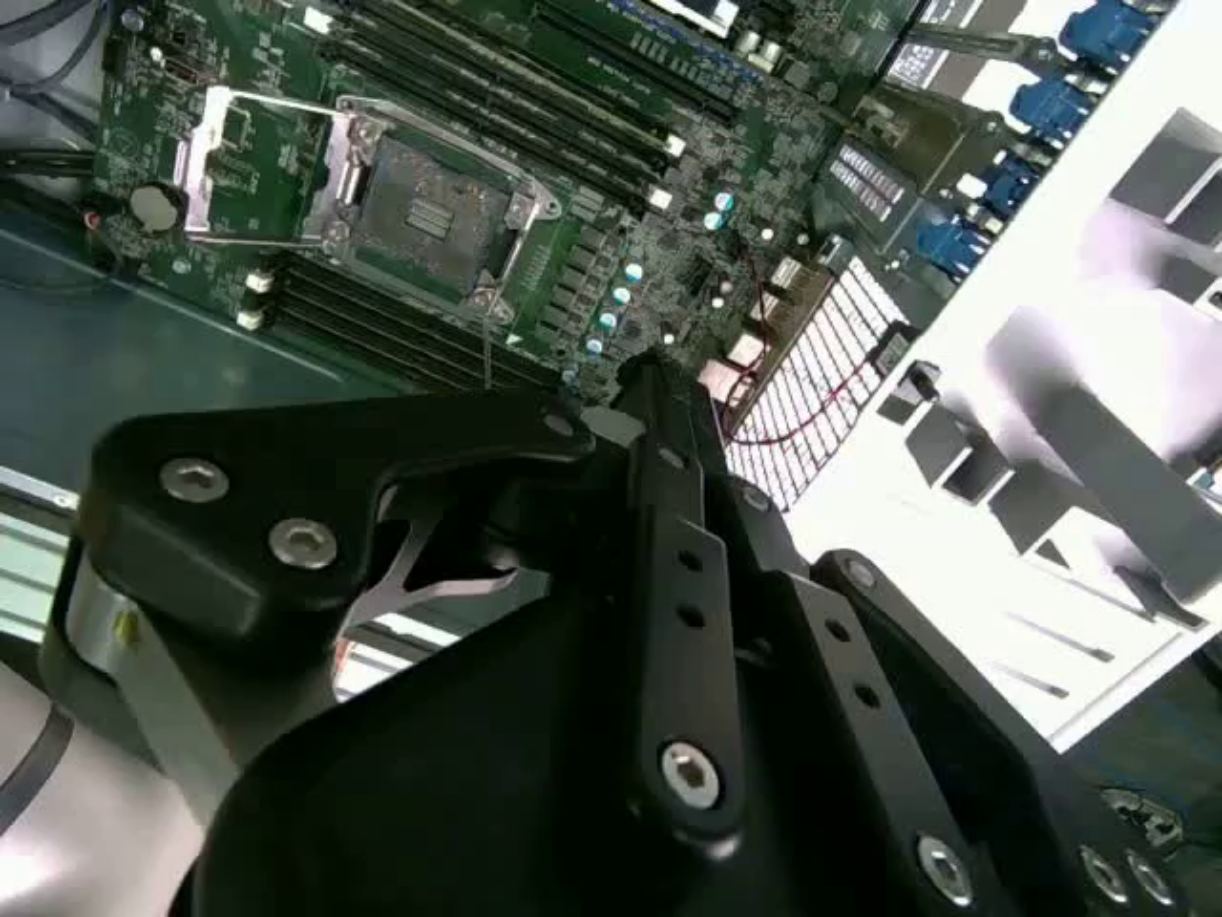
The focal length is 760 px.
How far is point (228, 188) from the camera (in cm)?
33.5
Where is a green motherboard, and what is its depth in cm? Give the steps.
Location: (434, 191)
Opposite edges: (100, 200), (810, 200)
Apparent size = 810 − 100 = 710 px
True size ≈ 31.7 cm
Distance = focal length × true size / apparent size = 760 × 31.7 / 710 = 33.9 cm
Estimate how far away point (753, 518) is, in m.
0.122
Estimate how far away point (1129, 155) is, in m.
0.175
